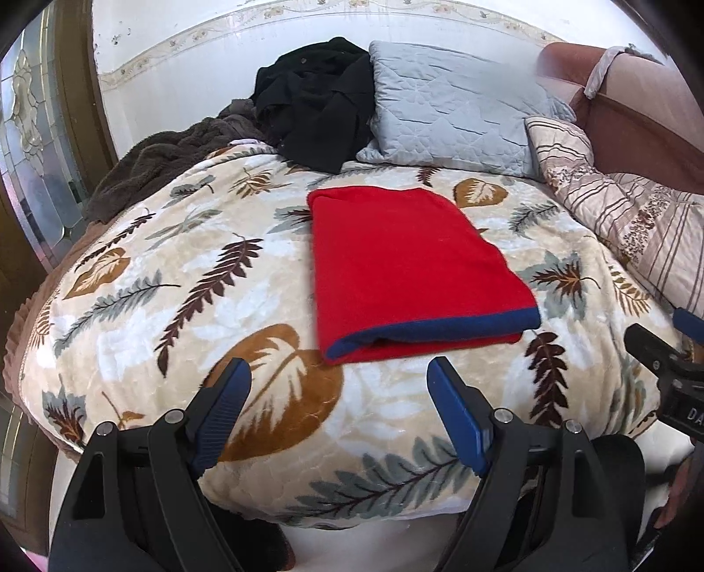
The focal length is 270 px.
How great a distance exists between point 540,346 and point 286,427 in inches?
10.00

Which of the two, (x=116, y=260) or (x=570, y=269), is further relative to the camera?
(x=116, y=260)

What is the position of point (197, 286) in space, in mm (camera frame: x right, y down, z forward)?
(-175, -3, 305)

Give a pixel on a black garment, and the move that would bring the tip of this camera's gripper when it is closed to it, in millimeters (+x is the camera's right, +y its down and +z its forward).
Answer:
(317,101), offset (-51, -484, 410)

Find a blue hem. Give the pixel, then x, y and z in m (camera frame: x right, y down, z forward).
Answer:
[455,327], at (0.091, 0.031, 0.198)

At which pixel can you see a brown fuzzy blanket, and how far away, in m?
(167,154), 0.603 m

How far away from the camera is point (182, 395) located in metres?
0.20

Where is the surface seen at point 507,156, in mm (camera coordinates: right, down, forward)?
(425, -334, 529)

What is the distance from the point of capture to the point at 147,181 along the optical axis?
0.58 metres

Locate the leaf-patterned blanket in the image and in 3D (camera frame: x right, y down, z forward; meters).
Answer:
[176, 308], at (-0.190, 0.024, 0.277)

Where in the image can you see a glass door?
(31,167)

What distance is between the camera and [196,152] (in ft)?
2.13

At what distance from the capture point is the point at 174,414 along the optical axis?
6.9cm

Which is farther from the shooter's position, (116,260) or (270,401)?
(116,260)

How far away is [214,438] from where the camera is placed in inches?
2.81

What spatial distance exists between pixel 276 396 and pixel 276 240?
0.744ft

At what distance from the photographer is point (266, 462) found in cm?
17.4

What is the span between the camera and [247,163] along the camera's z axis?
62.3 cm

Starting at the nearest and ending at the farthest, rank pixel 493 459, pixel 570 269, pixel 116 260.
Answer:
pixel 493 459 < pixel 570 269 < pixel 116 260

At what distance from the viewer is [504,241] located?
352 millimetres

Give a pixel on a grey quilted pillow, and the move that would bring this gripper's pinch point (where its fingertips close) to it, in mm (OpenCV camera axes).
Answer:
[453, 110], offset (279, -466, 381)

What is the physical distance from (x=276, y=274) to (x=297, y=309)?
0.217ft

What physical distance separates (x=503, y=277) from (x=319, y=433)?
8.50 inches
